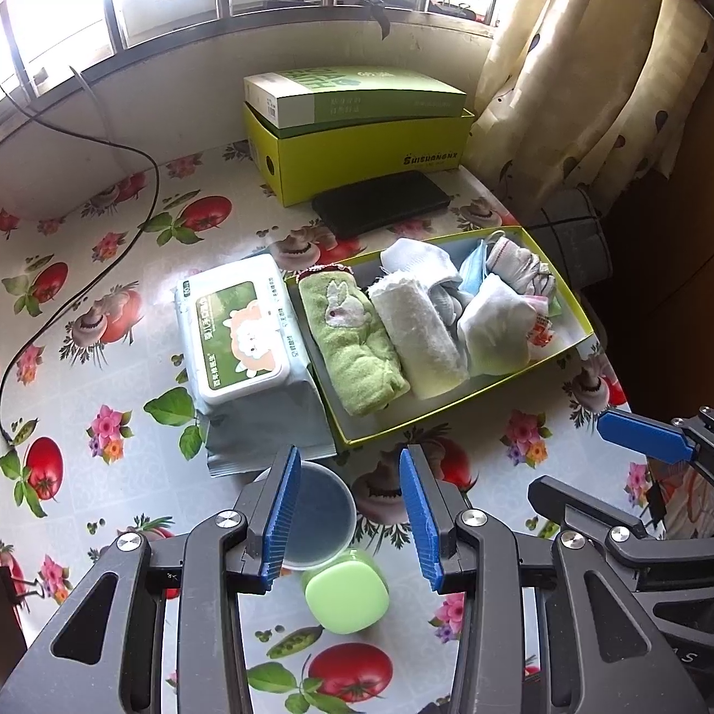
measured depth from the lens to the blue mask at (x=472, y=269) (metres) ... 0.311
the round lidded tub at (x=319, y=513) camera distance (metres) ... 0.195
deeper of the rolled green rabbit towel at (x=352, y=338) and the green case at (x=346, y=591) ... rolled green rabbit towel
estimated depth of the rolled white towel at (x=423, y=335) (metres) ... 0.252
